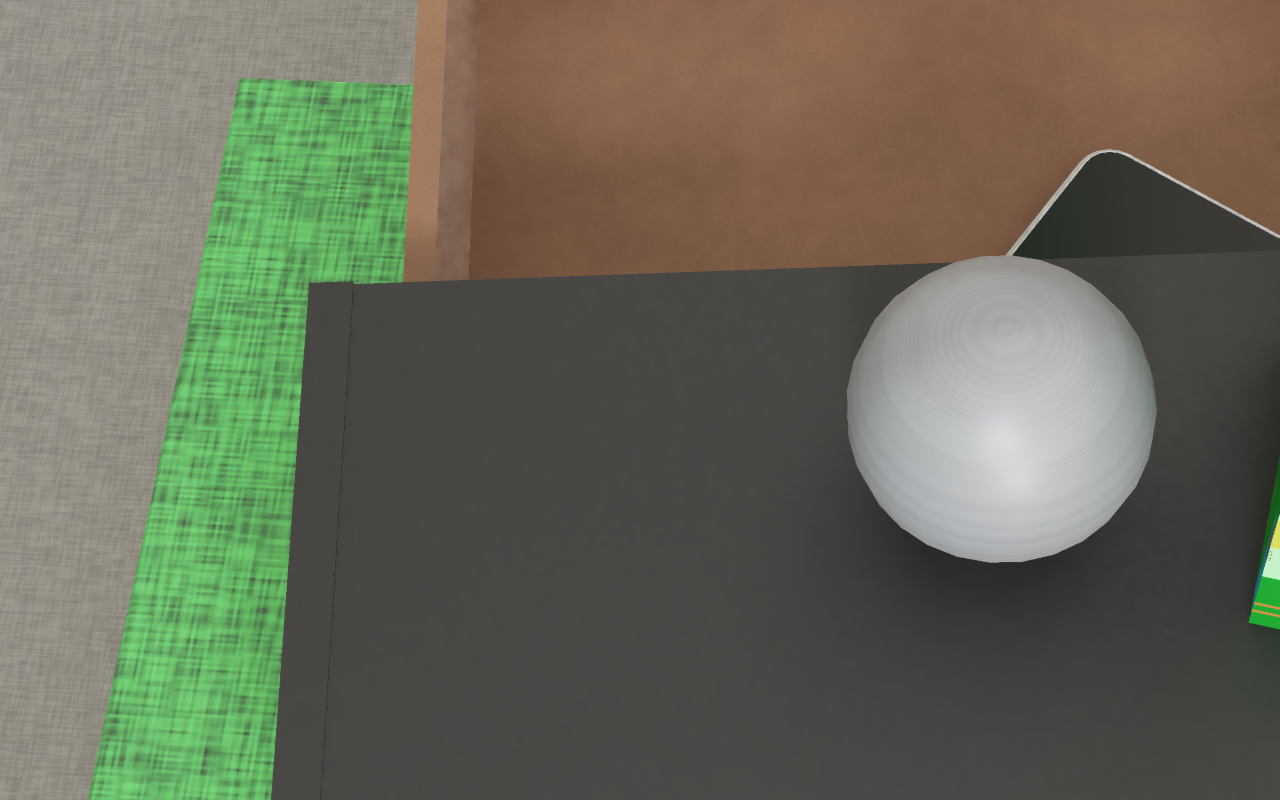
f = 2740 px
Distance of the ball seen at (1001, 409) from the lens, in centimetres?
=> 56.2 cm
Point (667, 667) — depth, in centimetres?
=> 60.7 cm
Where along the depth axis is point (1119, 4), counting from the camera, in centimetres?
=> 79.6 cm
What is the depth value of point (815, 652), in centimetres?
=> 60.6 cm
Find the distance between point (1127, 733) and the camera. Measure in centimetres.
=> 59.1 cm
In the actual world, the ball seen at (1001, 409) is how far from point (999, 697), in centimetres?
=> 7.3 cm
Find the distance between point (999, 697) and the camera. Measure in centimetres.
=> 59.8 cm
